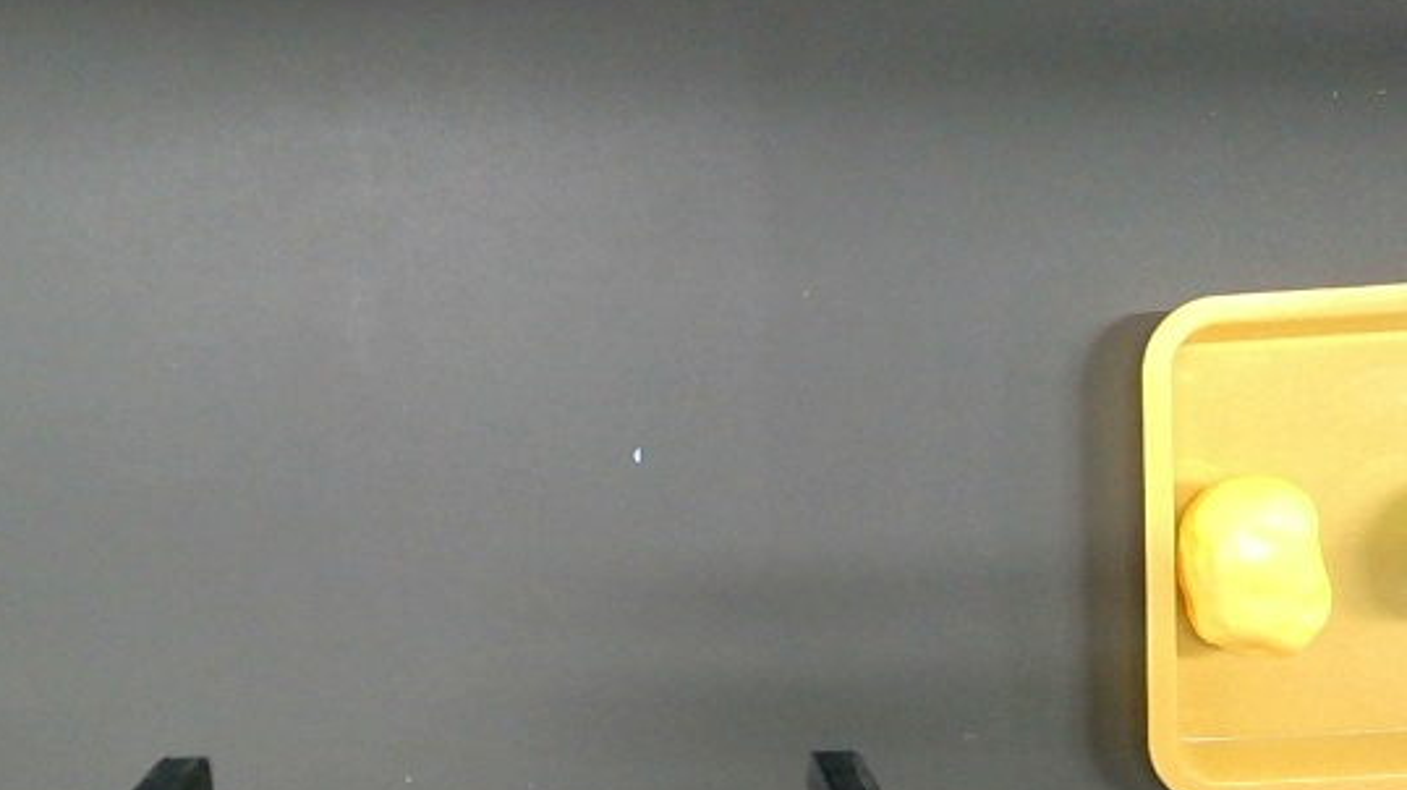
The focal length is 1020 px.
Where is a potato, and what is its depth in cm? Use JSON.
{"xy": [1251, 561], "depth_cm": 48.6}
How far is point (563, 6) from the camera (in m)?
0.528
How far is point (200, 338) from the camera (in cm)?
54.6
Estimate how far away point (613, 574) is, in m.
0.550
